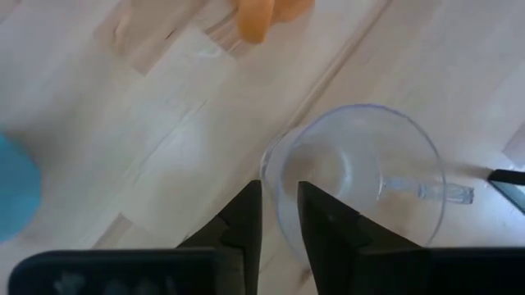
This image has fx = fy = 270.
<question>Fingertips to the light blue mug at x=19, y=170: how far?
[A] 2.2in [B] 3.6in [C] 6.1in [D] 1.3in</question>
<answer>C</answer>
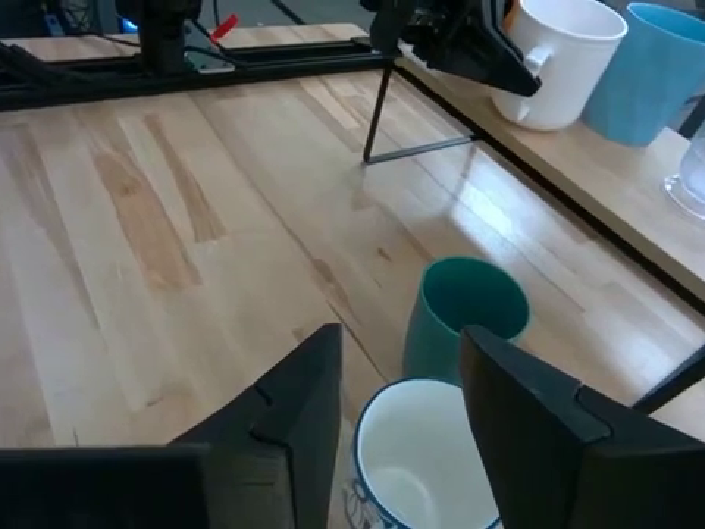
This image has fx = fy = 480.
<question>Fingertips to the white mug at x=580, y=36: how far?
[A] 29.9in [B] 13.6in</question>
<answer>B</answer>
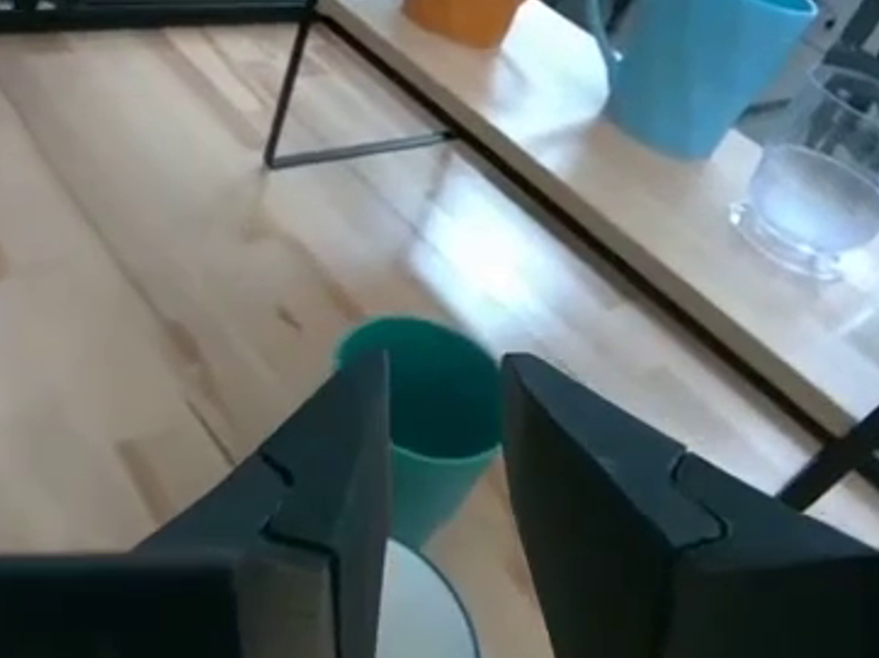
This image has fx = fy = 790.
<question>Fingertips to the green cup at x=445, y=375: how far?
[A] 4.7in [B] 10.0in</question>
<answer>B</answer>
